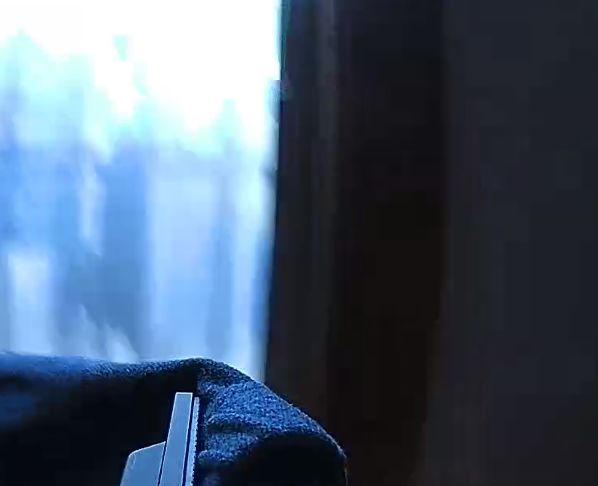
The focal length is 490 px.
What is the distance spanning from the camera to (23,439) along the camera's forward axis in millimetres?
124

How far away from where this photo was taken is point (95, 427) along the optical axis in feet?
0.423

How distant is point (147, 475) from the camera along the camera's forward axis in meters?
0.079

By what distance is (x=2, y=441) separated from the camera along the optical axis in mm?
123

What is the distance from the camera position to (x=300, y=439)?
93mm

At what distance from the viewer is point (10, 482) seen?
0.396ft

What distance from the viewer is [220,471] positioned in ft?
0.280

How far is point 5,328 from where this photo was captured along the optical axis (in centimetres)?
67.5
